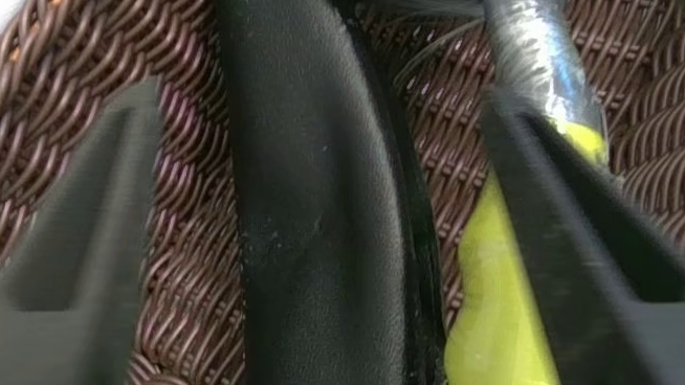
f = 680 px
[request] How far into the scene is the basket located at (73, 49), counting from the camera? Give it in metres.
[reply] 0.202 metres
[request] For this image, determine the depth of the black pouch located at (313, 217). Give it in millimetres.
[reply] 209 millimetres
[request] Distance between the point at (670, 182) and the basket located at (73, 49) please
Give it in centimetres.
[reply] 18.3 centimetres
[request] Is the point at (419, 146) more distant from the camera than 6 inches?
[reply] yes
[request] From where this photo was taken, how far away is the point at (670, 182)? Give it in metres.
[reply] 0.205 metres
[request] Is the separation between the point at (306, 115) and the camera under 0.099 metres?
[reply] no
